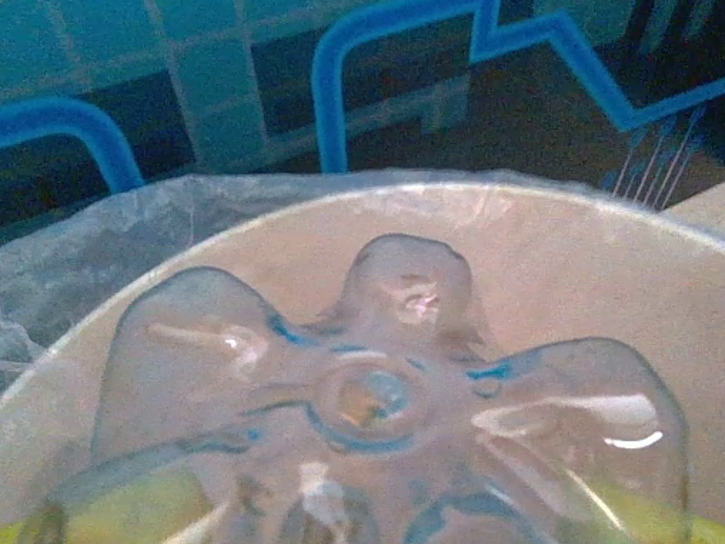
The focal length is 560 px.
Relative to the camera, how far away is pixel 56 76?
237 mm

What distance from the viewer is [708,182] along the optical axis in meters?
0.61

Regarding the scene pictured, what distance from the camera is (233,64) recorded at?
27.1 centimetres

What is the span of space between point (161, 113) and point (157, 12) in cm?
4.7

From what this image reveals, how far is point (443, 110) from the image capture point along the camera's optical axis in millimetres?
357

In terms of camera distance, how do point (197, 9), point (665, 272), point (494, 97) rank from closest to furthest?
point (665, 272) < point (197, 9) < point (494, 97)

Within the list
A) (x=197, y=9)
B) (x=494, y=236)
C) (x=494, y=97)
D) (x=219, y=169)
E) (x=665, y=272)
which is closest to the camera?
(x=665, y=272)

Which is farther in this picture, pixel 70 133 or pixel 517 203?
pixel 70 133

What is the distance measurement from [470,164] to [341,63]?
141 millimetres

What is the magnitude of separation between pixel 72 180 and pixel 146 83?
0.06 meters

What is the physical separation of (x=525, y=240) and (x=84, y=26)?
0.644ft

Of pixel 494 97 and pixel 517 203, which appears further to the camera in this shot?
pixel 494 97

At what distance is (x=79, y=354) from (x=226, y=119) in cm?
17.6

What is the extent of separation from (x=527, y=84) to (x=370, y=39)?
13.2 centimetres

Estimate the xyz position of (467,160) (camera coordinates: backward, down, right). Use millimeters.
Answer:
(-399, -79, 75)

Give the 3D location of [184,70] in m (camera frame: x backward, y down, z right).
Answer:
(-0.262, -0.094, -0.083)

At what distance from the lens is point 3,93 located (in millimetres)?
231

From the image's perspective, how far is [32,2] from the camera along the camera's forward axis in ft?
0.71

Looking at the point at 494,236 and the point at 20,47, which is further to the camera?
the point at 20,47

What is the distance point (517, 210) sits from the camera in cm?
18.5

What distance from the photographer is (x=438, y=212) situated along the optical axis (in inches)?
7.46

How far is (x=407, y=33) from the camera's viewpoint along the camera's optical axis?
0.31m

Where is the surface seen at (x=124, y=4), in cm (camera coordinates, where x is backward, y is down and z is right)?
(-23.2, -11.0, -9.8)
